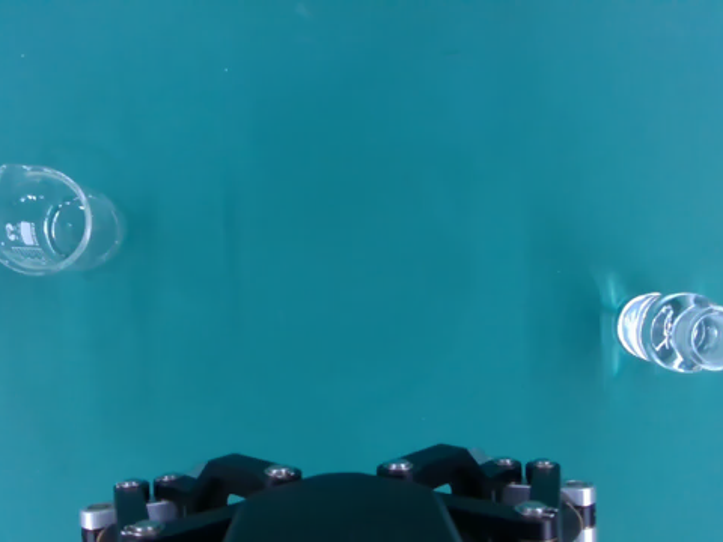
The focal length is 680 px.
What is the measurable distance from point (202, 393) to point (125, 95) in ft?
0.66

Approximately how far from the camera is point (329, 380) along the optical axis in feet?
1.47

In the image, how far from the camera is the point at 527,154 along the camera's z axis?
453 mm

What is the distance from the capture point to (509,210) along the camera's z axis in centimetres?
45.3

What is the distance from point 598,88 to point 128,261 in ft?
1.08

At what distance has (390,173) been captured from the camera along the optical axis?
450 millimetres

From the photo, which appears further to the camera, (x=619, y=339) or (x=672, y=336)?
(x=619, y=339)

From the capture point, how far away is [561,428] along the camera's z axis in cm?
45.6

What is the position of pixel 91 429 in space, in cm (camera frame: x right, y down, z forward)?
(-17.7, 10.4, 44.2)

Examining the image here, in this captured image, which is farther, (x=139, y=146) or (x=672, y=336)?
(x=139, y=146)

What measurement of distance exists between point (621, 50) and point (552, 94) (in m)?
0.05

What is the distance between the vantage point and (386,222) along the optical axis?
45.0 cm

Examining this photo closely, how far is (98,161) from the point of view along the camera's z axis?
44.1cm

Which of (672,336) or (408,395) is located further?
(408,395)

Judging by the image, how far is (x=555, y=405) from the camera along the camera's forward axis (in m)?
0.46

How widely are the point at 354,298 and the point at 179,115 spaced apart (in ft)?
0.54

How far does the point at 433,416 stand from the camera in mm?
452

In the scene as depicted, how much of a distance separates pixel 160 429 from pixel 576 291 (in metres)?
0.29

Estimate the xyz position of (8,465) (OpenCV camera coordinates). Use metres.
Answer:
(-0.231, 0.128, 0.440)

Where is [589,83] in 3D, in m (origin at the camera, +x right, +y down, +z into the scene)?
(0.150, -0.123, 0.455)

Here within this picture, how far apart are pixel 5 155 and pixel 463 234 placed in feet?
0.99
